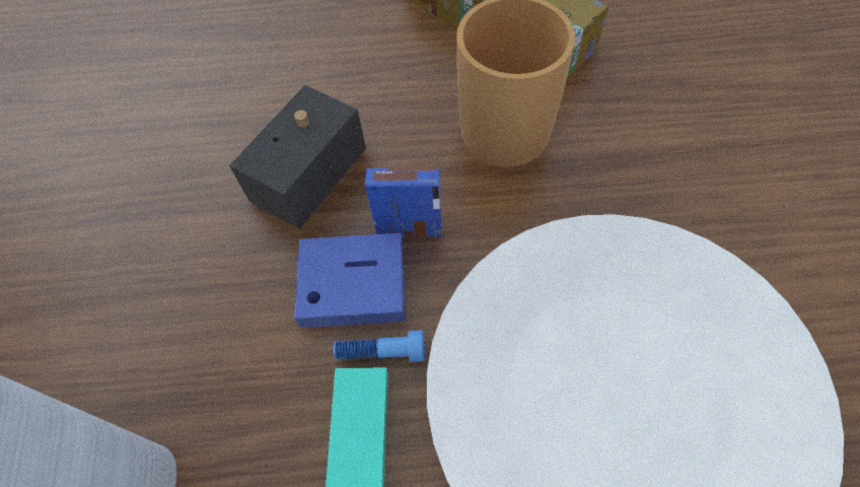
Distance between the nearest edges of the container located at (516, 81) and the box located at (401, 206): 6 cm
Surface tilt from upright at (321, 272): 90 degrees
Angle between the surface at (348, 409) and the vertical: 90 degrees
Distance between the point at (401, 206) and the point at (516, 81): 10 cm
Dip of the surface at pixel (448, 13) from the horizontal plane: 90 degrees
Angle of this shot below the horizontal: 61 degrees
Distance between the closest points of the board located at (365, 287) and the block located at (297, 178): 2 cm
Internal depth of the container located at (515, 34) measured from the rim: 9 cm
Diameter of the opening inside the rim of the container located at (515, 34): 7 cm
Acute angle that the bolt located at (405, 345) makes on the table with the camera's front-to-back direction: 88 degrees
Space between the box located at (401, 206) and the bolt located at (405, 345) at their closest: 7 cm
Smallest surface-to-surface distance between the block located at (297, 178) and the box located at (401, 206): 4 cm
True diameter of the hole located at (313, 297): 1 cm
